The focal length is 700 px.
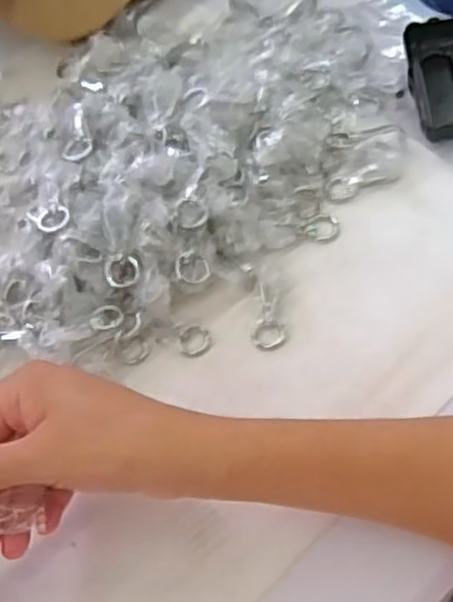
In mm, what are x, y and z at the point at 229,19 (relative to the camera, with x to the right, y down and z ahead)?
(8, -226, 645)

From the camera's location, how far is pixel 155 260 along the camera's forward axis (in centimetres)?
50.5

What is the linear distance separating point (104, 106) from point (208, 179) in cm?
11.3

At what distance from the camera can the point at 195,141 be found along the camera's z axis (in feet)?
1.698

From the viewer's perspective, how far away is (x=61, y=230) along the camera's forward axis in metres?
0.514

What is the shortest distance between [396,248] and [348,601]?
0.245m

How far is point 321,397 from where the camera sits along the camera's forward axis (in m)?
0.441

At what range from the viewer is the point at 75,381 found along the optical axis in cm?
37.3

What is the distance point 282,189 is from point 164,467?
0.242 m

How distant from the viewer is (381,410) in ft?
1.392

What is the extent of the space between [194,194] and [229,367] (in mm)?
120

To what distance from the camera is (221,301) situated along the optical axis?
0.494 meters

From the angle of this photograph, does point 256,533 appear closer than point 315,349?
Yes

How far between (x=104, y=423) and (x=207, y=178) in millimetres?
217

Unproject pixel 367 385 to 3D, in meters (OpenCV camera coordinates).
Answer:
(0.090, 0.054, 0.436)

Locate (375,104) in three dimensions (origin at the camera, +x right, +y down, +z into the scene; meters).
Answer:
(0.119, -0.150, 0.576)

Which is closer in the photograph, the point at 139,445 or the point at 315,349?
the point at 139,445

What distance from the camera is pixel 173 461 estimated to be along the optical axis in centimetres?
34.7

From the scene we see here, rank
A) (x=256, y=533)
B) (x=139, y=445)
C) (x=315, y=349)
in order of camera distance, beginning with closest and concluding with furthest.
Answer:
1. (x=139, y=445)
2. (x=256, y=533)
3. (x=315, y=349)

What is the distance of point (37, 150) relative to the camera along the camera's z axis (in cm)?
58.1

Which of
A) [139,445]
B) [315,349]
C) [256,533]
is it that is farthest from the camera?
[315,349]

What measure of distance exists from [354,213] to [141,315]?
16.9 centimetres
